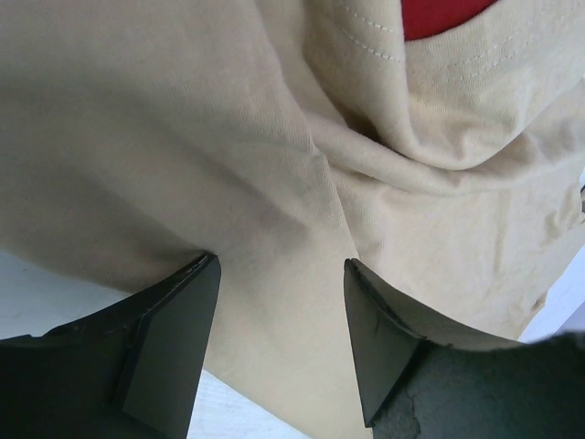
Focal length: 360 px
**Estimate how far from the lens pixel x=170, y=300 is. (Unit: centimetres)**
about 9.6 centimetres

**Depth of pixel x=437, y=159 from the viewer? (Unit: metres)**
about 0.163 metres

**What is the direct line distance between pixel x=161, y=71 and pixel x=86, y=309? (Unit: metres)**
about 0.088 metres

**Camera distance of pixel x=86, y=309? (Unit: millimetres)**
about 129 millimetres

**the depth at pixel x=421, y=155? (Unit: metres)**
about 0.158 metres

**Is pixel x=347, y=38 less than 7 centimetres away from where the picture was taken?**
no

